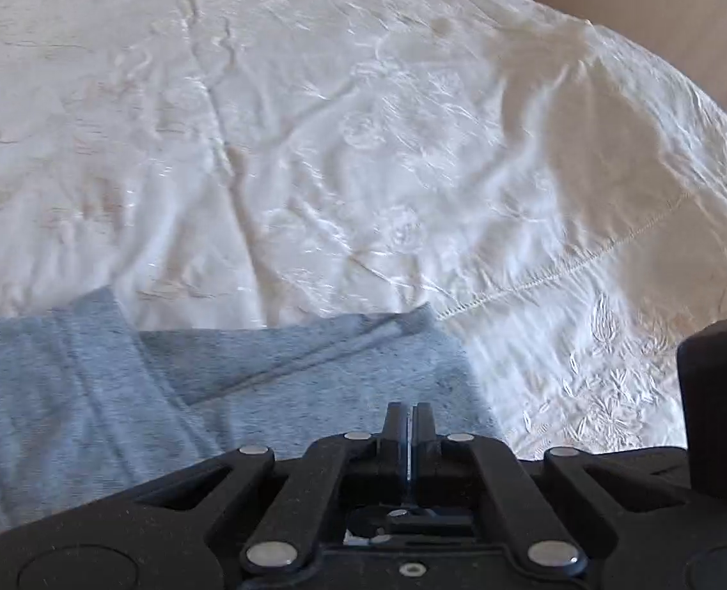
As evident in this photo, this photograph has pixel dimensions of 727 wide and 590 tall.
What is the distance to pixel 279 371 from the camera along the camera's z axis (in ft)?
0.947

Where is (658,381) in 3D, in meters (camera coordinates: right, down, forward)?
(0.280, 0.083, 0.393)

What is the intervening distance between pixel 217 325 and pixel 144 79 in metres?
0.303

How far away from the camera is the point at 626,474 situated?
0.079 m

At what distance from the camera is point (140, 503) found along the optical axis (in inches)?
2.97

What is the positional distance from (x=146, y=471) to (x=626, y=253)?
500 mm

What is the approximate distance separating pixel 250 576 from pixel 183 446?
0.207 metres

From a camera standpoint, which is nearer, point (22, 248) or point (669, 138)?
point (22, 248)

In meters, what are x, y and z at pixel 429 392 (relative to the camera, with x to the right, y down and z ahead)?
(0.043, 0.063, 0.306)

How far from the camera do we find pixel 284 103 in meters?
0.468

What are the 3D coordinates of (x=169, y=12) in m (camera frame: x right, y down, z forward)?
(-0.274, -0.382, 0.534)

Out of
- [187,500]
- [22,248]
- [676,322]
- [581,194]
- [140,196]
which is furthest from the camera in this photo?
[581,194]

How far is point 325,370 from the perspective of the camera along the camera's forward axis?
11.53 inches

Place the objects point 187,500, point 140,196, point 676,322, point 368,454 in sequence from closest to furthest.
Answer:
point 187,500 → point 368,454 → point 140,196 → point 676,322

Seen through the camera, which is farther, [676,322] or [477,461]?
[676,322]

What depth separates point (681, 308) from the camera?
0.441m

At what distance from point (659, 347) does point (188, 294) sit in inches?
17.07

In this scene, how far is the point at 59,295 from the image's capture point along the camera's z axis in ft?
0.932

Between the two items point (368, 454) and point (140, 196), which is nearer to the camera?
point (368, 454)

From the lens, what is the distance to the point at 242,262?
0.348m

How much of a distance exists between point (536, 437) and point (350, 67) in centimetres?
46.6

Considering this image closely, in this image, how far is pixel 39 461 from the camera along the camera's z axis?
213mm

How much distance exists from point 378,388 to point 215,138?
27.3 centimetres
